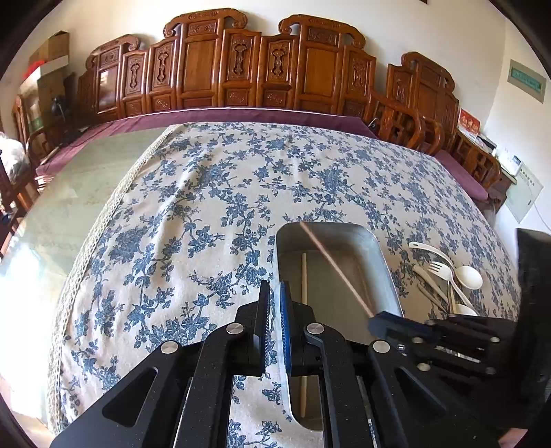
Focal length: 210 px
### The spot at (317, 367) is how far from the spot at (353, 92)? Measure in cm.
The distance is about 138.9 cm.

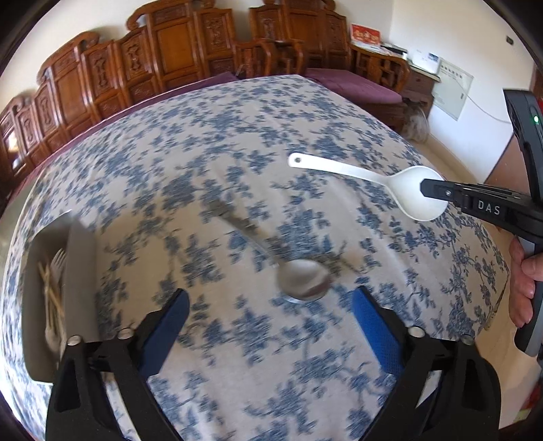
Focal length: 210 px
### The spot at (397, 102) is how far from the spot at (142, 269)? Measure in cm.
The distance is about 123.3 cm.

